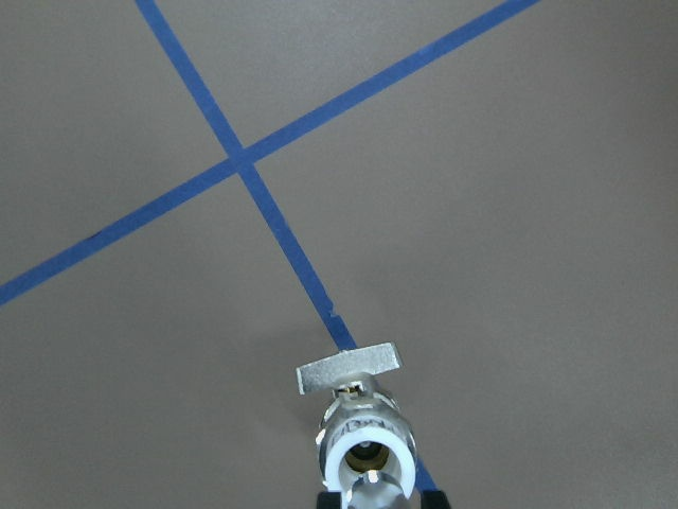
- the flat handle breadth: 13mm.
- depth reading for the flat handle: 229mm.
